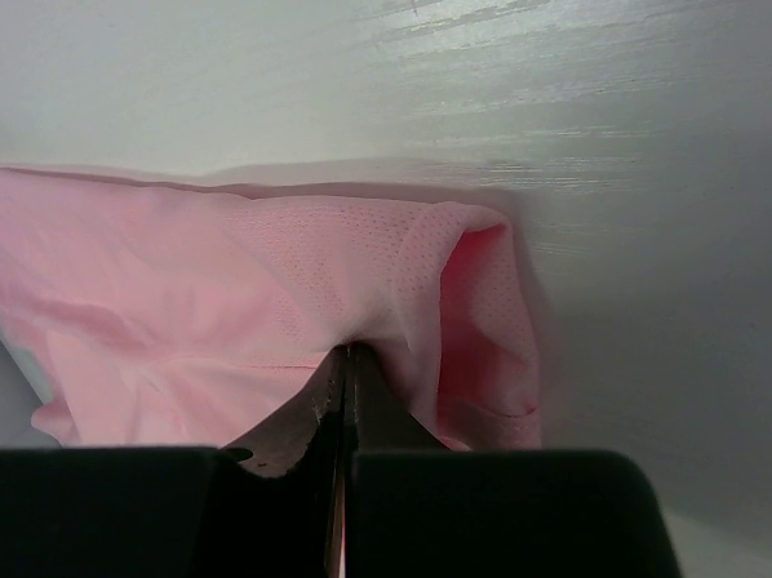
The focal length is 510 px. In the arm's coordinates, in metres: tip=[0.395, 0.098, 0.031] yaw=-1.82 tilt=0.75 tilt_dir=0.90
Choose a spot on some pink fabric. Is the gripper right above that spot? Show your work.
Pink fabric: pixel (176, 311)
Going straight down, the gripper lands at: (359, 349)
Gap right in the image ≈ -0.099 m
Gap up in the image ≈ -0.028 m, after correcting for the viewing angle (in raw pixels, the point is above the landing spot)
Image right, in the arm's axes = (cos(yaw), sin(yaw)) = (cos(-1.82), sin(-1.82)) = (-0.247, -0.969)
Image up, in the arm's axes = (-sin(yaw), cos(yaw)) = (0.969, -0.247)
Move = gap right × image right + gap up × image up = -0.099 × (-0.247, -0.969) + (-0.028) × (0.969, -0.247) = (-0.003, 0.103) m
Goal = tip + move = (0.395, 0.098) + (-0.003, 0.103) = (0.392, 0.201) m
Distance to move = √((-0.003)² + 0.103²) = 0.103 m
Lined up (within 0.02 m)? 0.103 ≥ 0.02, so no
